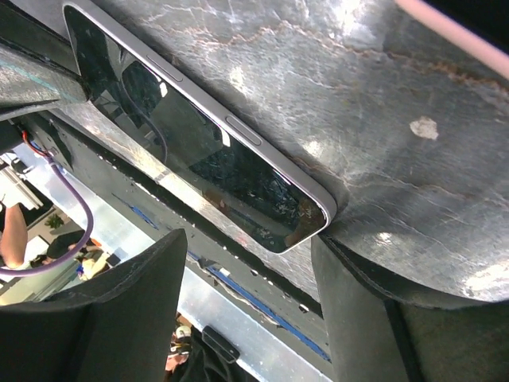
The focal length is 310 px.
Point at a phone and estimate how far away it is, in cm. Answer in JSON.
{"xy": [260, 190], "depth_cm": 13.9}
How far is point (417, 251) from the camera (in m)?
0.116
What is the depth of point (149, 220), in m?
0.320
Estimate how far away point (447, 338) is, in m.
0.051
